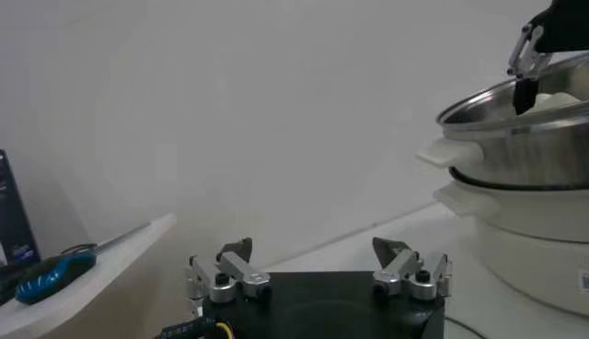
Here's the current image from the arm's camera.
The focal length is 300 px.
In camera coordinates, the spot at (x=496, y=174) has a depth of 30.1cm.
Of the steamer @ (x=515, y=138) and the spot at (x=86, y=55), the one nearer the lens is the steamer @ (x=515, y=138).
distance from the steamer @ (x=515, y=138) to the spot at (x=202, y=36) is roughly 57.8cm
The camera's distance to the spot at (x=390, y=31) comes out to 61.3cm.
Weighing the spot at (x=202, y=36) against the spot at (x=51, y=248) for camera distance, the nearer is the spot at (x=202, y=36).
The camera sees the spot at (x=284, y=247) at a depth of 70.2cm.
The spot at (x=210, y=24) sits 61.5cm from the camera.
